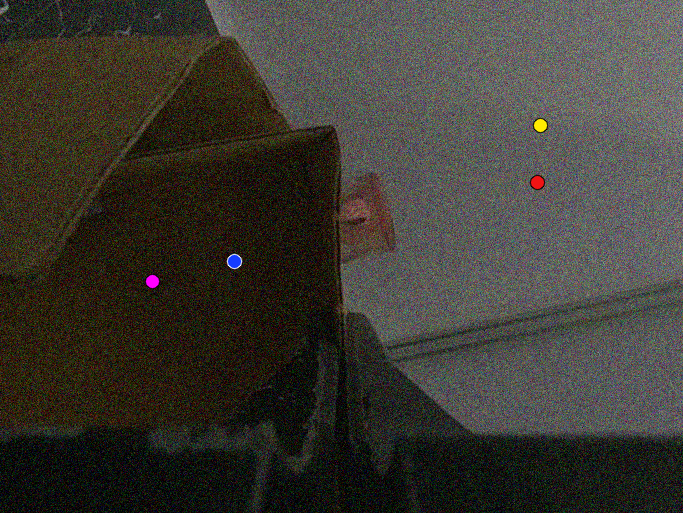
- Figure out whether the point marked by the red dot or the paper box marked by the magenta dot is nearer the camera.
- The paper box marked by the magenta dot.
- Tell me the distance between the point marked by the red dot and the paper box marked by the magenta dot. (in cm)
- ~64.9 cm.
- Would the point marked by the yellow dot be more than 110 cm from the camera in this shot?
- No.
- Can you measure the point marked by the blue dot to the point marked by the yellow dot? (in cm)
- ~60.9 cm.
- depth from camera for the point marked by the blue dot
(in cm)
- ~18.2 cm.
